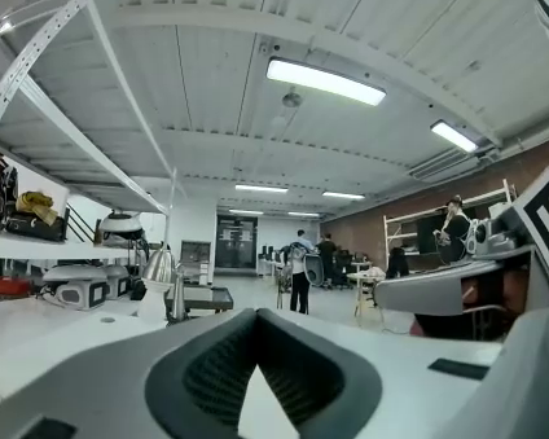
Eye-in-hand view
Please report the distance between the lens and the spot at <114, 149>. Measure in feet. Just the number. 4.2
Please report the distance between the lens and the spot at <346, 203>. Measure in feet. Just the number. 17.6
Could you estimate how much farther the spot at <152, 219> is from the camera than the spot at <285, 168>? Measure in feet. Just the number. 2.5
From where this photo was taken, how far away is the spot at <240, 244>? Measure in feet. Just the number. 17.1
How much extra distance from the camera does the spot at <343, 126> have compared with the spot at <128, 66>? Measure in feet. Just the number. 4.5
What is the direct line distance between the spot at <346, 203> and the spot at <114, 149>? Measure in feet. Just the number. 17.4
